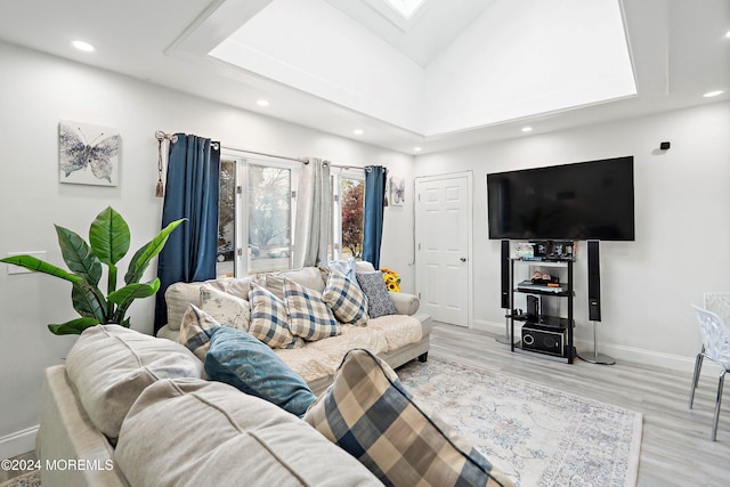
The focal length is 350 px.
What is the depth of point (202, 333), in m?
1.312
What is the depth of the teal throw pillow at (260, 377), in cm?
102.3
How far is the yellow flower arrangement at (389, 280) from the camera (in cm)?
419.1
